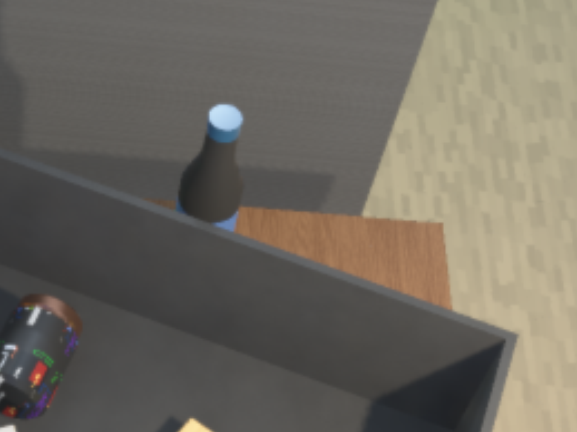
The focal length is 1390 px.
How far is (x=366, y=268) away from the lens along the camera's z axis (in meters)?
1.46

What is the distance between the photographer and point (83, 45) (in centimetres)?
171.4

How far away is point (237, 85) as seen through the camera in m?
1.78

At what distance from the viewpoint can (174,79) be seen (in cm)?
176.6

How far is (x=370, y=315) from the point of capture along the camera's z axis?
1259mm

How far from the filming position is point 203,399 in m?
1.33

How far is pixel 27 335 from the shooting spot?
1.25 meters
